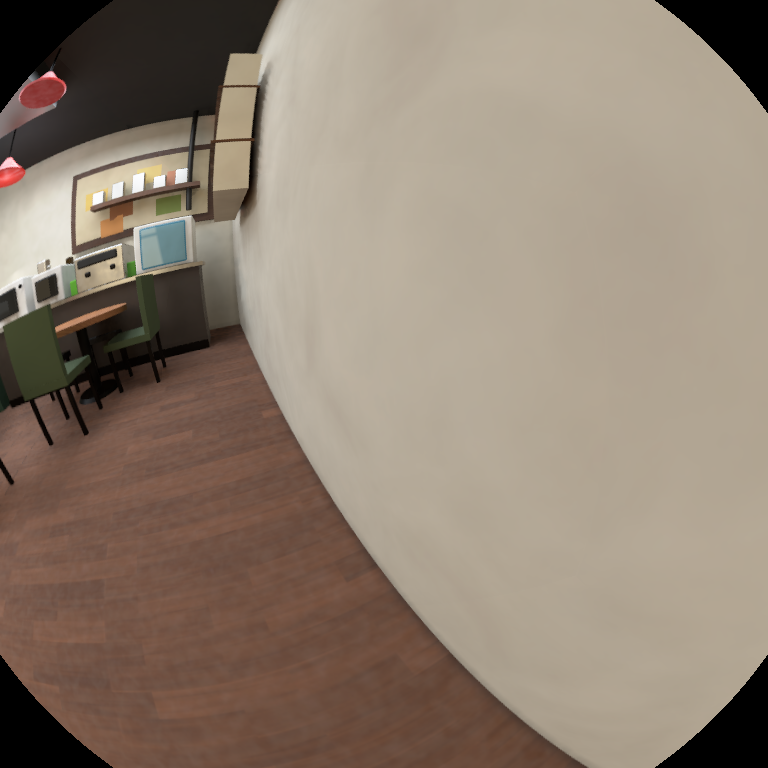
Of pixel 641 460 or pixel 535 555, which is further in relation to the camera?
pixel 535 555

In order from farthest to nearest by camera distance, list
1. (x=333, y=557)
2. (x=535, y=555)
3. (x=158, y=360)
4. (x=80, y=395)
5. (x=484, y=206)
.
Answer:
(x=158, y=360)
(x=80, y=395)
(x=333, y=557)
(x=535, y=555)
(x=484, y=206)

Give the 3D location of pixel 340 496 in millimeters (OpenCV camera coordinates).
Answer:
(-150, 387, 915)

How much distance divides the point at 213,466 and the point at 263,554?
1.874 ft

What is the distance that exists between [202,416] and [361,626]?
1492 millimetres

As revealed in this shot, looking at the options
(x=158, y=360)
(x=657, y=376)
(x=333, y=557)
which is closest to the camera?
(x=657, y=376)

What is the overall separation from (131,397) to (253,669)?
2.23 m

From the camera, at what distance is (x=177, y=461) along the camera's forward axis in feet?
3.70

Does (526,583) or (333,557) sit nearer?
(526,583)

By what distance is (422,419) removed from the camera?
1.324 feet

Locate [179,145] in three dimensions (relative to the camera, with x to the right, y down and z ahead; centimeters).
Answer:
(-271.7, -316.8, 207.4)

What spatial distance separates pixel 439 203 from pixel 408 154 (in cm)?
9.9

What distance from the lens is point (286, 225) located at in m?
0.79

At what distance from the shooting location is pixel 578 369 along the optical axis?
194 millimetres

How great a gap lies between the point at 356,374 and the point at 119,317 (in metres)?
3.16

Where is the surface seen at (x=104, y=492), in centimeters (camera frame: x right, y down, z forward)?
(-137.4, 53.3, 82.8)

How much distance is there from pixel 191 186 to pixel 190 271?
1.31m

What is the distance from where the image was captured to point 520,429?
0.26 m

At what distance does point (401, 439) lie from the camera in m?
0.47

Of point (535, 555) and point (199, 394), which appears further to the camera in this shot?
point (199, 394)

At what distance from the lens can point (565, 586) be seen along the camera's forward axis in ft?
0.72

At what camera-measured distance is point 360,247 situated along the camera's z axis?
1.438ft

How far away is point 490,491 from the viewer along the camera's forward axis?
1.023ft
